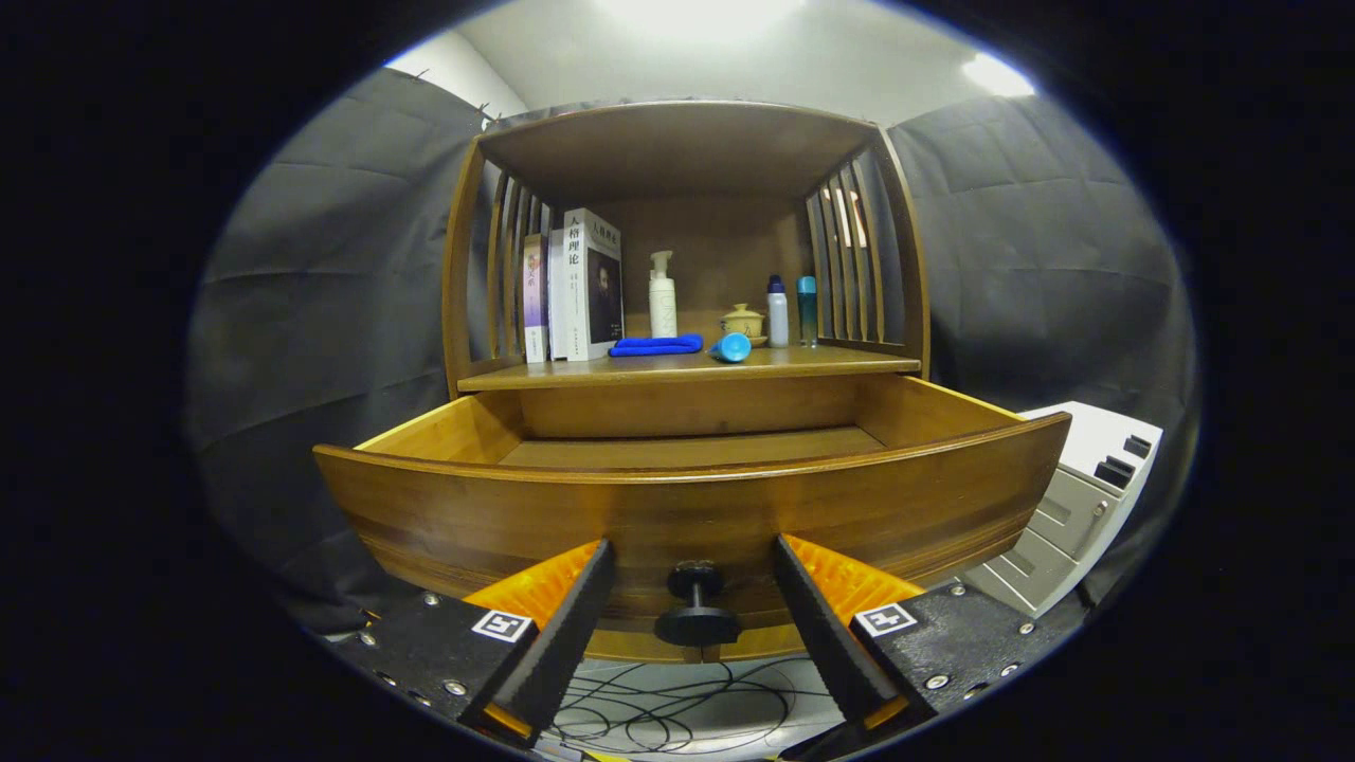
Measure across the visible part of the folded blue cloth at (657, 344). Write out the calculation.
Real size ≈ 14.3 cm
Endpoints: (610, 348), (703, 342)
Apparent size = √((703 - 610)² + (348 - 342)²) = 93 px
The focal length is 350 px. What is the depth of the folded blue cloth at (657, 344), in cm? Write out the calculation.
Depth = focal length · real size / apparent size = 350 · 14.3 / 93 = 53.8 cm
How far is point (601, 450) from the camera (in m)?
0.428
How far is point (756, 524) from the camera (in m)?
0.137
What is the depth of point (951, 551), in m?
0.145
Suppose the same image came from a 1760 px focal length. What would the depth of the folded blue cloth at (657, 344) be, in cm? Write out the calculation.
Depth = focal length · real size / apparent size = 1760 · 14.3 / 93 = 270.6 cm
